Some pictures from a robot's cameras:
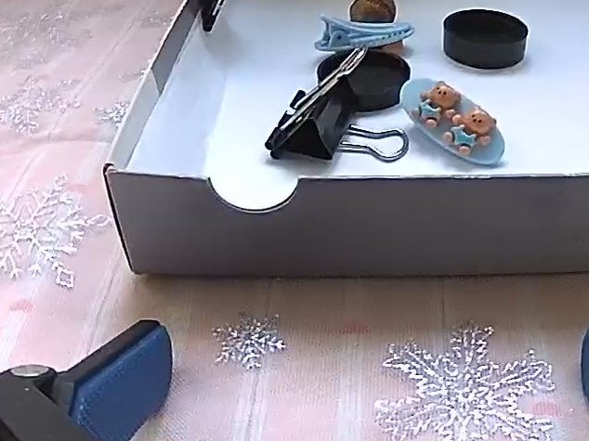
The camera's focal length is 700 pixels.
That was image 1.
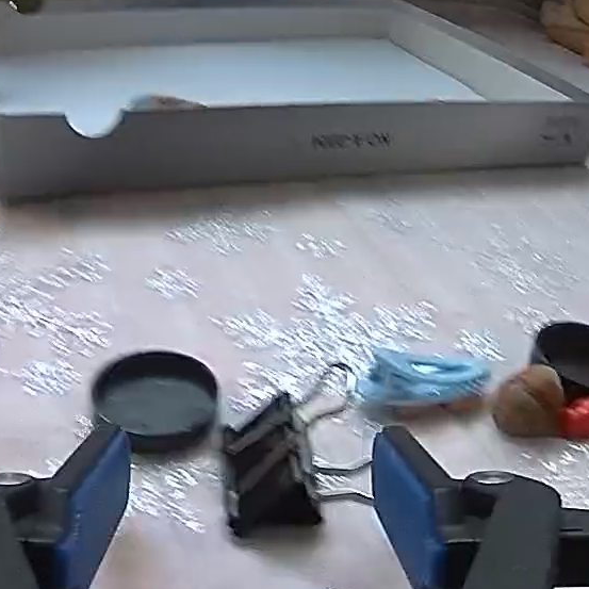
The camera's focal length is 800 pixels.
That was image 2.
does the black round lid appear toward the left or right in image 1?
right

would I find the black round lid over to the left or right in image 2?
left

